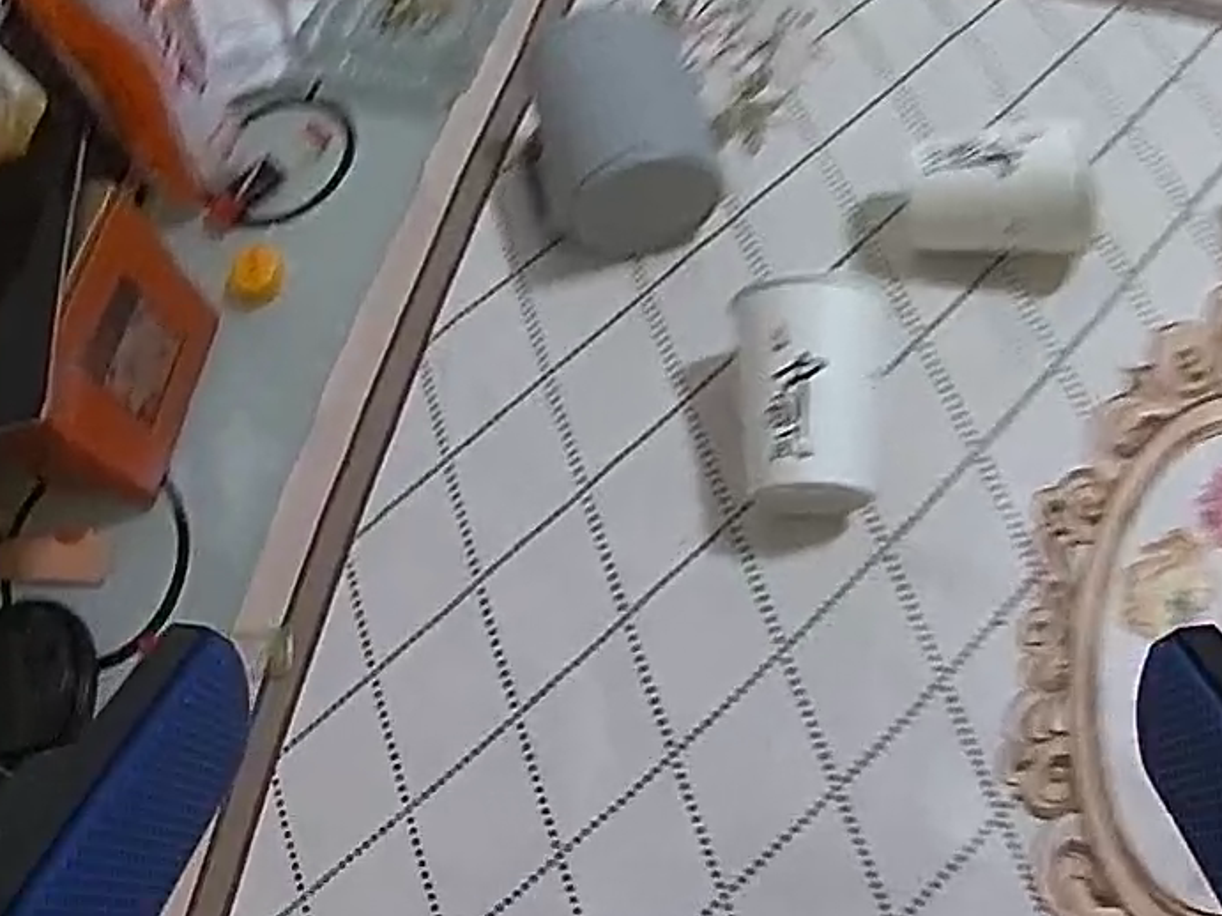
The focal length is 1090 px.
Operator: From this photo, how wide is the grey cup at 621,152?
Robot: 8.8 centimeters
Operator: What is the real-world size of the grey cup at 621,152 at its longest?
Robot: 13.3 centimeters
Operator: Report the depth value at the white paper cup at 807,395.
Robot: 43.8 centimeters
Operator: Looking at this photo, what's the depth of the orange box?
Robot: 47.9 centimeters
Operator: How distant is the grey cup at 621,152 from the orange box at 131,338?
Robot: 25.5 centimeters
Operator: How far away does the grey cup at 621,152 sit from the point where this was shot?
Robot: 50.3 centimeters
